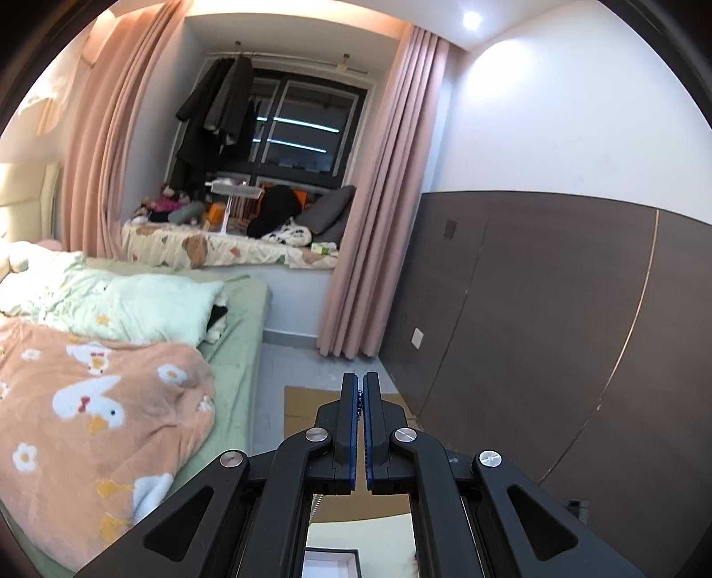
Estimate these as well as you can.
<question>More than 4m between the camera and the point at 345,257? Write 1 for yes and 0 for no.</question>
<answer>0</answer>
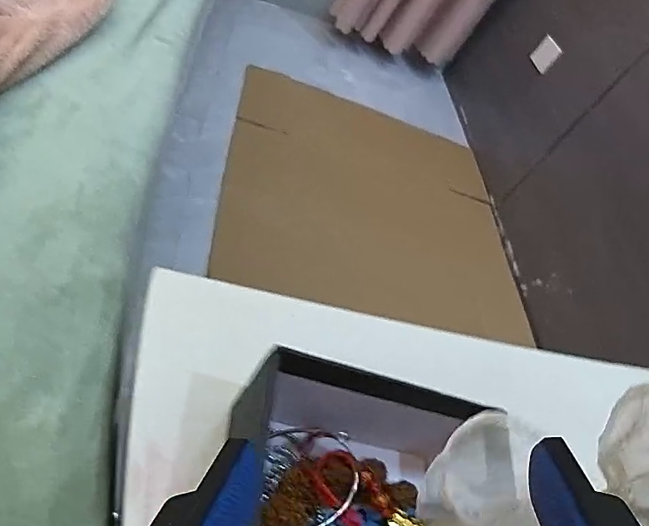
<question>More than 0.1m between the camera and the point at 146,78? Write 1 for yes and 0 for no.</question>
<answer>1</answer>
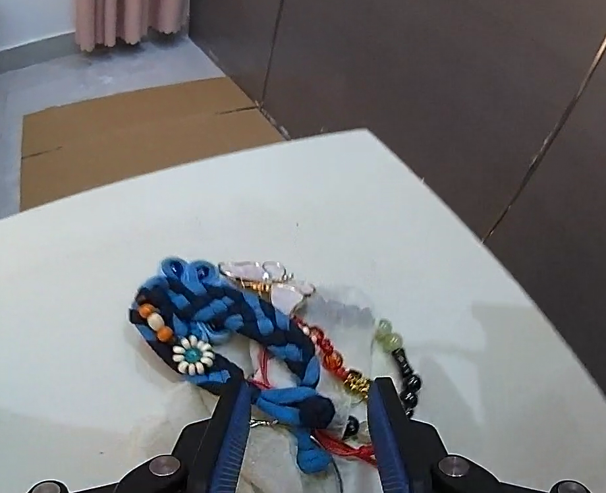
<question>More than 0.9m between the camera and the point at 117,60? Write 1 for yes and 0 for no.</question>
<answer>1</answer>
